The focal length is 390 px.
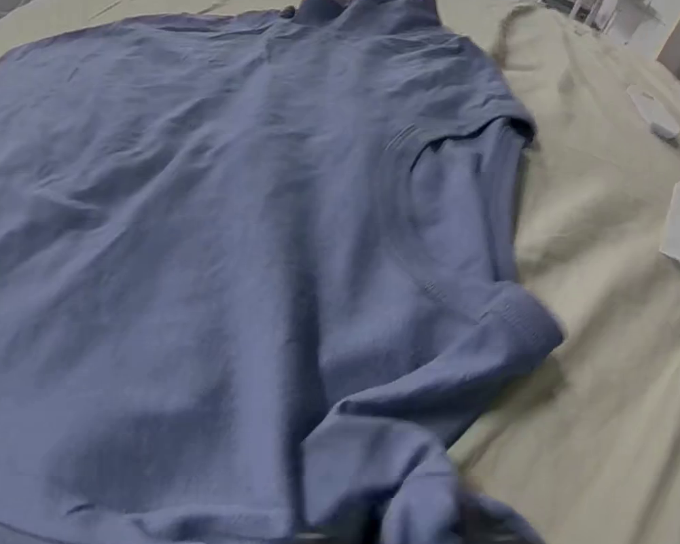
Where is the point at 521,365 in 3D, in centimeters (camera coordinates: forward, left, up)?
(13.4, -7.0, -3.5)

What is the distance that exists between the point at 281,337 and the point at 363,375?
34mm

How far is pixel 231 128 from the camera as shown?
23.5 centimetres

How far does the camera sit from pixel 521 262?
0.607 ft

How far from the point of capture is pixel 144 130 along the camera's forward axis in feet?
0.77

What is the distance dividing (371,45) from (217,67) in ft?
0.47

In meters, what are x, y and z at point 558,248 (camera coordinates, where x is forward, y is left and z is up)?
(0.194, -0.122, 0.017)

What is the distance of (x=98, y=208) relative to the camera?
190 mm

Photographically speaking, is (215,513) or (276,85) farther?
(276,85)

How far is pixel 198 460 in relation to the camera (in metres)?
0.12

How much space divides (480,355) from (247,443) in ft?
0.30

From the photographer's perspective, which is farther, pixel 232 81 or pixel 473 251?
pixel 232 81

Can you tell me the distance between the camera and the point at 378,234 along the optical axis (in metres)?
0.19

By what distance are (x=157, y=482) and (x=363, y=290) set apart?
11.2 cm

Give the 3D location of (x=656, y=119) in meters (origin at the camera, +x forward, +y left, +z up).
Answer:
(0.345, -0.368, 0.212)

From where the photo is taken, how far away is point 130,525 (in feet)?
0.33

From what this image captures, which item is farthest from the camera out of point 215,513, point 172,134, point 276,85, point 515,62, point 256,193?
point 515,62

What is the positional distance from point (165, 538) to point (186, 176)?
175 millimetres

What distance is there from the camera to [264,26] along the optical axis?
1.196ft

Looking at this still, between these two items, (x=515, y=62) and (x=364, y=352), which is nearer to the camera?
(x=364, y=352)

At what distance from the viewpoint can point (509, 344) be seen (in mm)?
135

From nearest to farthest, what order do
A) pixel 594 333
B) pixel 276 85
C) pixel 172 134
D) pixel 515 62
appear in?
pixel 594 333 → pixel 172 134 → pixel 276 85 → pixel 515 62

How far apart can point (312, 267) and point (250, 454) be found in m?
0.08
